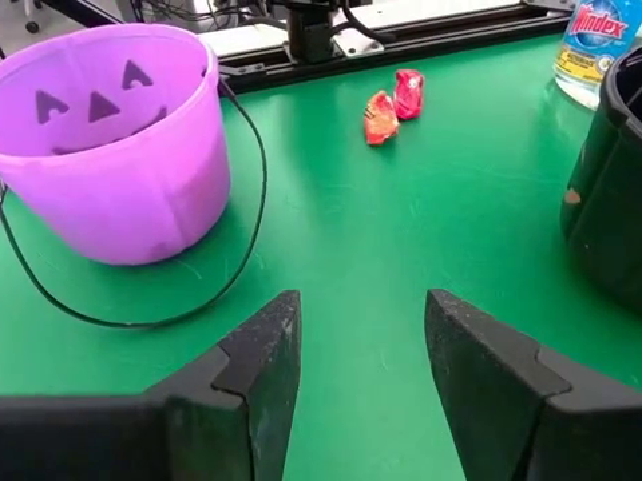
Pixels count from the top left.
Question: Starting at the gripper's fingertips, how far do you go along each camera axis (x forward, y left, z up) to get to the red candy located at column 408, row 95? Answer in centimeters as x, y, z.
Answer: 36.9, -8.4, 17.6

